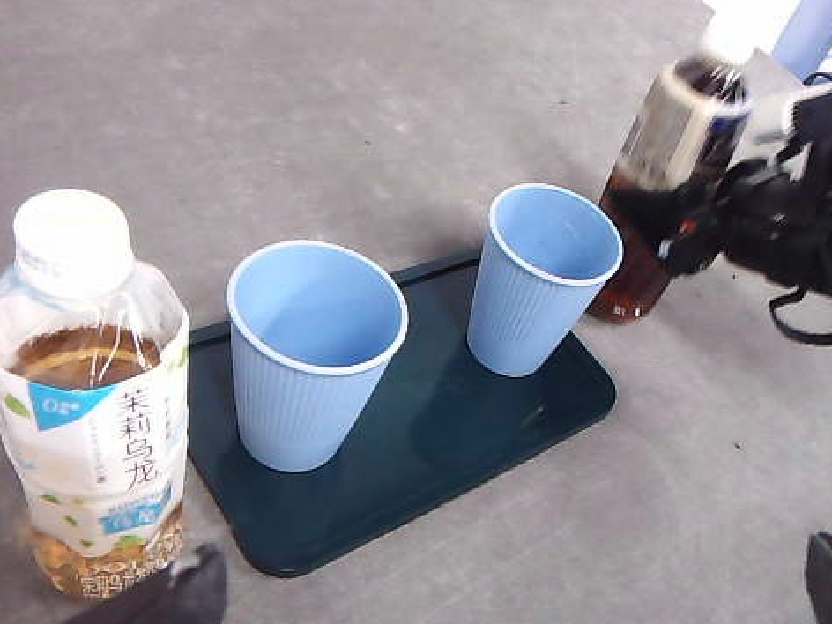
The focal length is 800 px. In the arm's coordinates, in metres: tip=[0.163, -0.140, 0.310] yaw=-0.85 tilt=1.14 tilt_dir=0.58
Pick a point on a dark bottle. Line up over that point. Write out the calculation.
Dark bottle: pixel (665, 177)
Going straight down, the gripper lands: below the picture
Gap right in the picture ~ 0.139 m
Gap up in the picture ~ 0.375 m
Picture right, in the arm's axes = (cos(yaw), sin(yaw)) = (cos(-0.85), sin(-0.85)) = (0.660, -0.751)
Picture up, in the arm's axes = (-sin(yaw), cos(yaw)) = (0.751, 0.660)
Move = gap right * picture right + gap up * picture up = 0.139 * (0.660, -0.751) + 0.375 * (0.751, 0.660) = (0.373, 0.143) m
Goal = tip + move = (0.163, -0.140) + (0.373, 0.143) = (0.536, 0.003) m
Length of the move = sqrt(0.373**2 + 0.143**2) = 0.399 m
Lined up before the move (within 0.02 m)? 0.399 >= 0.02, so no
